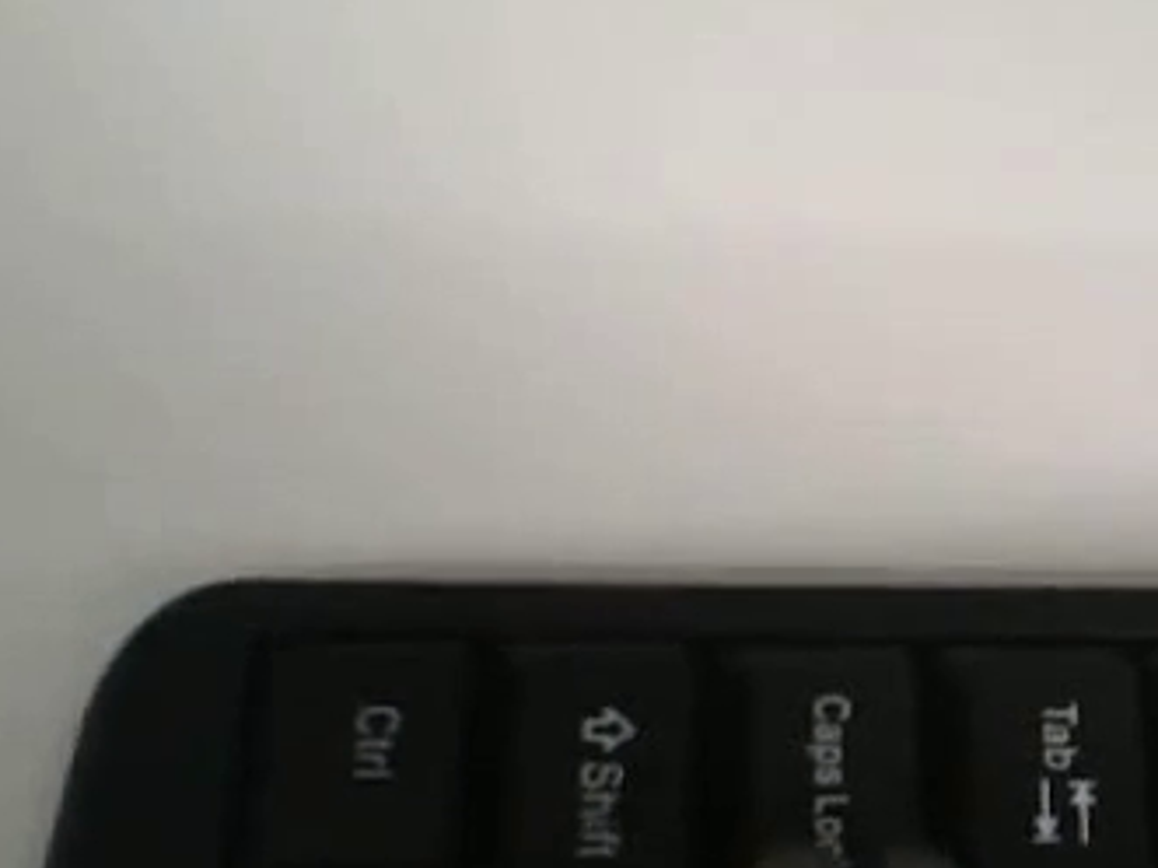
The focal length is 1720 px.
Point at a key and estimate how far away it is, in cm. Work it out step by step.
Pixel: (1054, 810)
Edge pixels: (964, 821), (1145, 805)
Span in pixels = √((1145 − 964)² + (821 − 805)²) = 182 px
Actual span ≈ 1.5 cm
Distance = focal length × actual span ÷ span in pixels = 1720 × 1.5 ÷ 182 = 14.2 cm
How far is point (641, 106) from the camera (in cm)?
18.8
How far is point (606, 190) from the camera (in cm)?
18.3
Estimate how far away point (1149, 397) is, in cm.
17.9
